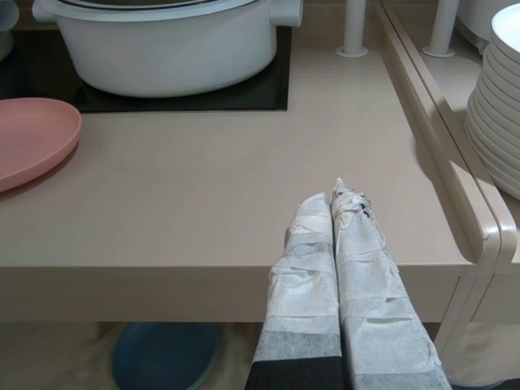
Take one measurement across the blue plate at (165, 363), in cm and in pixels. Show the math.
Real span ≈ 17.5 cm
Edges: (111, 363), (213, 363)
Apparent span = 213 − 111 = 102 px
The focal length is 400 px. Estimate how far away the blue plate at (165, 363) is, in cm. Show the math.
Depth = focal length × real span / apparent span = 400 × 17.5 / 102 = 68.6 cm
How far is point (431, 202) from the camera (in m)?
0.362
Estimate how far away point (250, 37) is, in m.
0.519
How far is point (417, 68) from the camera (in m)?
0.522
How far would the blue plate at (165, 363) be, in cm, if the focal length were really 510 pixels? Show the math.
Depth = focal length × real span / apparent span = 510 × 17.5 / 102 = 87.5 cm
